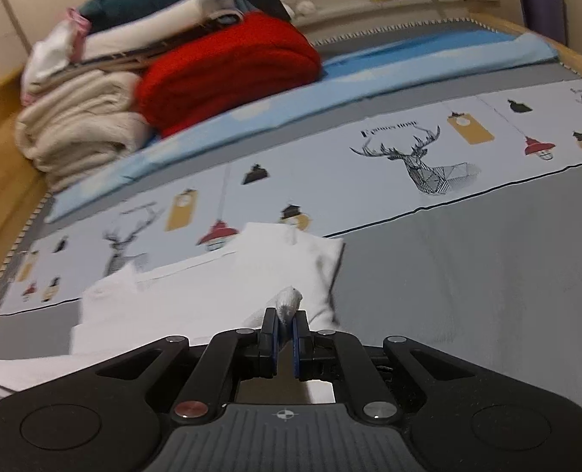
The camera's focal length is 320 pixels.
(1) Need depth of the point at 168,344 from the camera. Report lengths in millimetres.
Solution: roughly 86 mm
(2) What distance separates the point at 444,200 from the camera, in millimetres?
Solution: roughly 440 mm
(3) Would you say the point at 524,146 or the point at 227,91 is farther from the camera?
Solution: the point at 227,91
